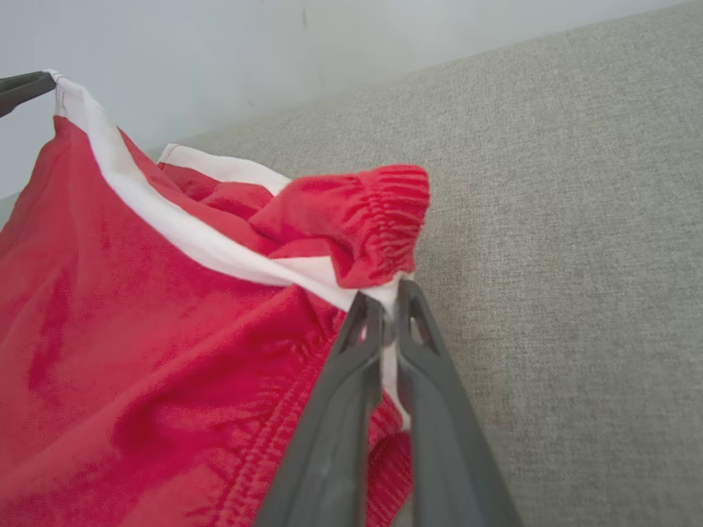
3D distance between point (335,23) and point (645,115) = 13.2 inches
point (625,221) to point (695,482) straight line = 3.2 inches
point (695,482) z distance from camera = 3.4 inches
